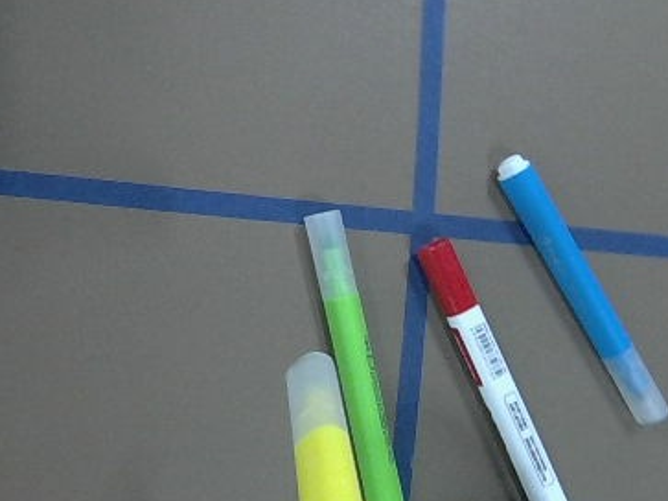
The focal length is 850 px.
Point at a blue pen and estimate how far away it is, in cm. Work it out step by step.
Pixel: (523, 188)
Edge pixels: (506, 158), (659, 421)
Apparent size = sqrt((659 - 506)**2 + (421 - 158)**2) = 304 px
True size ~ 13.7 cm
Distance from the camera = focal length * true size / apparent size = 850 * 13.7 / 304 = 38.3 cm
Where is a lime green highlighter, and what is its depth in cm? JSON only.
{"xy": [328, 234], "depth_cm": 35.1}
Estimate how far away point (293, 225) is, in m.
0.36
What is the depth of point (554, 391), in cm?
38.5
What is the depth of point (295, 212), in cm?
35.8
